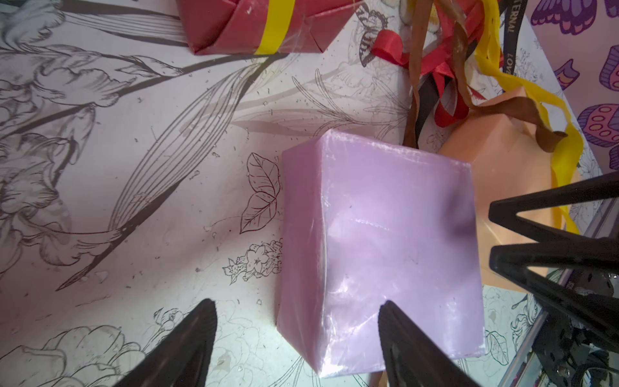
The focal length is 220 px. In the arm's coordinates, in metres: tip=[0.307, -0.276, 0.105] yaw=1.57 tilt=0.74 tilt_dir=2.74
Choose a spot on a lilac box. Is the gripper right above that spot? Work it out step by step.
Lilac box: at (381, 239)
Going straight down, the gripper lands at: (262, 276)
Offset right in the image ≈ 0.059 m
Offset up in the image ≈ 0.029 m
Image right, in the arm's axes = (cos(yaw), sin(yaw)) = (cos(1.57), sin(1.57)) = (0.001, 1.000)
Image up, in the arm's axes = (-sin(yaw), cos(yaw)) = (-1.000, 0.001)
Move = offset right × image right + offset up × image up = 0.059 × (0.001, 1.000) + 0.029 × (-1.000, 0.001) = (-0.029, 0.059) m
New position = tip + move = (0.307, -0.276) + (-0.029, 0.059) = (0.278, -0.217) m
Length of the move = √((-0.029)² + 0.059²) = 0.066 m
Lined up (within 0.02 m)? 0.066 ≥ 0.02, so no
